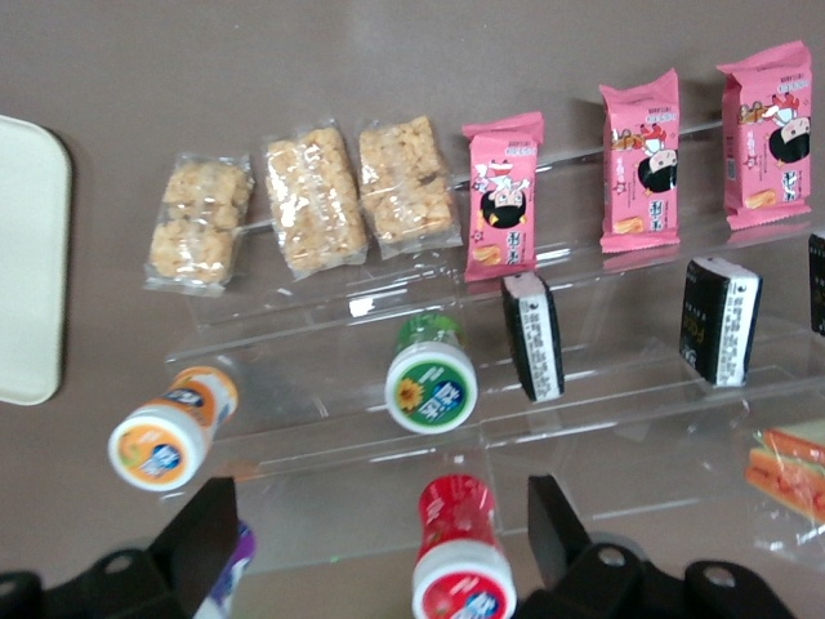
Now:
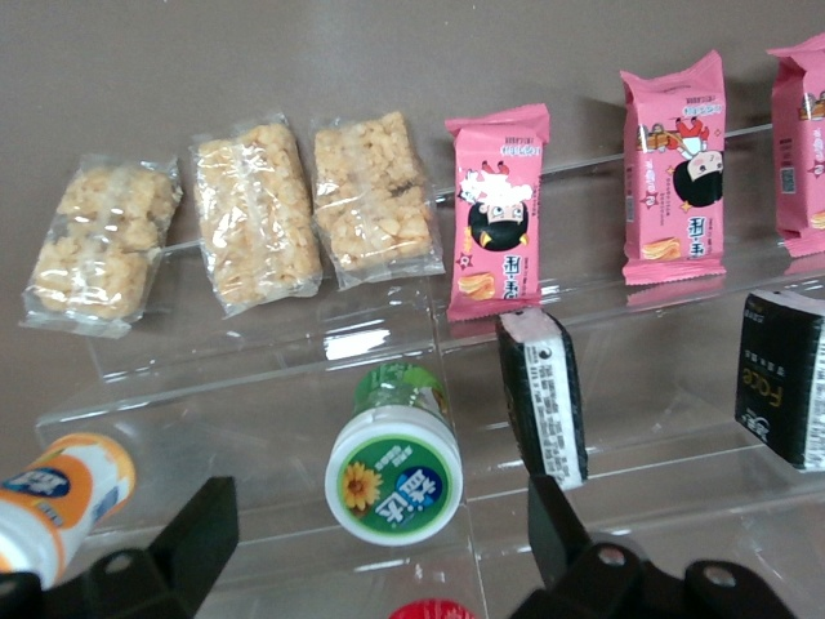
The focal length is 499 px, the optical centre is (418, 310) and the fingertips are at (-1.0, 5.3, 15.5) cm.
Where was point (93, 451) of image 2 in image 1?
[211, 379]
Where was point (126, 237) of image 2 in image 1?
[217, 220]
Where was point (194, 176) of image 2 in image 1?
[265, 170]
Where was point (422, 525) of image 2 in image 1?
[449, 420]
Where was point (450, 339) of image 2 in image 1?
[467, 295]
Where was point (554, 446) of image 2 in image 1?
[540, 370]
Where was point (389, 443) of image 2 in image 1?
[428, 365]
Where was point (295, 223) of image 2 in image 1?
[347, 207]
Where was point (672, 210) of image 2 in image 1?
[637, 196]
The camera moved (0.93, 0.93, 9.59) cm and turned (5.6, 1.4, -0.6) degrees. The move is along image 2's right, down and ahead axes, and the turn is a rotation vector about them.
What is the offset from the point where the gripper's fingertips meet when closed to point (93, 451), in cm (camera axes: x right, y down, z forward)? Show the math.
Match in image 1: (211, 379)
Lens distortion: small
With the camera's turn undone = (211, 379) rotated by (-5.6, -1.4, 0.6) degrees = (192, 428)
Parallax in x = 192 - 93 = 99 px
Pixels from centre = 192 - 418 = -226 px
Depth = (focal length * move right - pixels from centre * move ahead) / parallax = (499 * 0.93 - (-226) * 9.59) / 99 = (464.07 - (-2167.34)) / 99 = 2631.41 / 99 = 26.6 cm
Right of the camera ≈ -17.6 cm
Down from the camera ≈ 7.7 cm
From the fingertips = (right, down, depth) - fingertips = (-17.6, 7.7, 26.6) - (-1.0, 5.3, 15.5) = (-16.6, 2.4, 11.1) cm
Is that point where the fingertips would close? no
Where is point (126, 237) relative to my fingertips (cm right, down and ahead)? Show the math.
Match in image 1: (217, 220)
Lens distortion: small
With the camera's turn undone = (217, 220) rotated by (-5.6, -1.4, 0.6) degrees = (206, 267)
Parallax in x = 206 - 126 = 80 px
Pixels from centre = 206 - 418 = -212 px
Depth = (focal length * move right - pixels from centre * move ahead) / parallax = (499 * 0.93 - (-212) * 9.59) / 80 = (464.07 - (-2033.08)) / 80 = 2497.15 / 80 = 31.2 cm
Right of the camera ≈ -18.5 cm
Down from the camera ≈ -4.6 cm
From the fingertips = (right, down, depth) - fingertips = (-18.5, -4.6, 31.2) - (-1.0, 5.3, 15.5) = (-17.5, -9.9, 15.7) cm
Is that point where the fingertips would close? no
